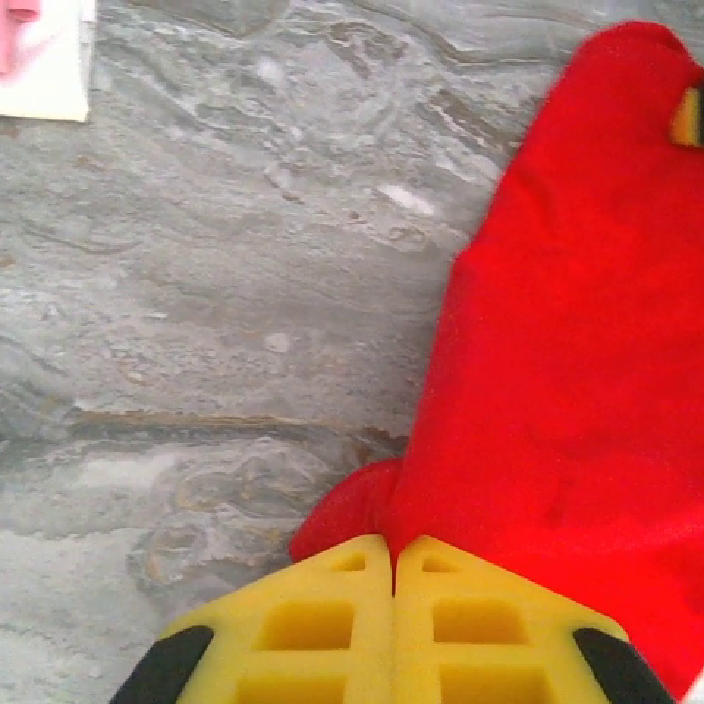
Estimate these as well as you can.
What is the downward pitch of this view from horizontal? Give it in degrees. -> 63°
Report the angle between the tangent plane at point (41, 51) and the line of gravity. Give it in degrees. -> 85°
